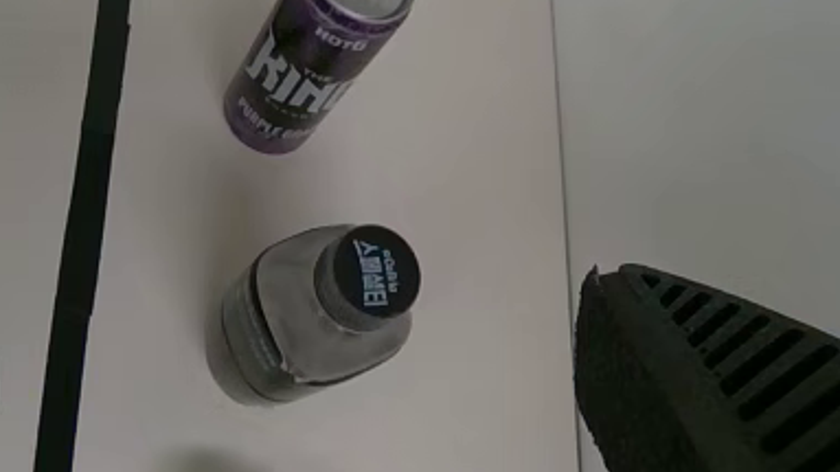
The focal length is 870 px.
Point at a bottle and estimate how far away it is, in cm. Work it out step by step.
Position in the image: (316, 315)
Edge pixels: (287, 240), (341, 380)
Span in pixels = √((341 - 287)² + (380 - 240)²) = 150 px
Actual span ≈ 6.3 cm
Depth = focal length × actual span / span in pixels = 870 × 6.3 / 150 = 36.5 cm
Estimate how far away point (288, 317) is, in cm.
35.8
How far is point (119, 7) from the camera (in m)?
0.515
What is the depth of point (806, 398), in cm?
7.6
